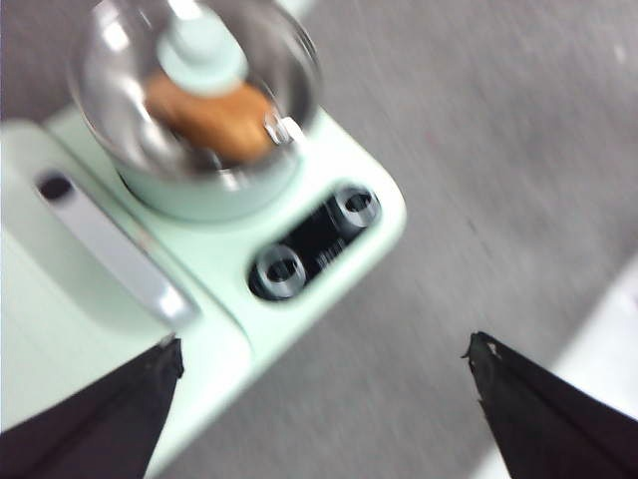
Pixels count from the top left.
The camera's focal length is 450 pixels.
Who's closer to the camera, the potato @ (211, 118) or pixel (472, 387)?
potato @ (211, 118)
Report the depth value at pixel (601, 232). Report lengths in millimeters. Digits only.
486
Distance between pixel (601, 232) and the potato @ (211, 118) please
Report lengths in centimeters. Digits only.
42
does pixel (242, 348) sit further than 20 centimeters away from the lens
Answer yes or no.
yes
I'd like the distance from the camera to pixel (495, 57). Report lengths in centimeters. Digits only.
53
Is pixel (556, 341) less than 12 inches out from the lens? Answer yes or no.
no
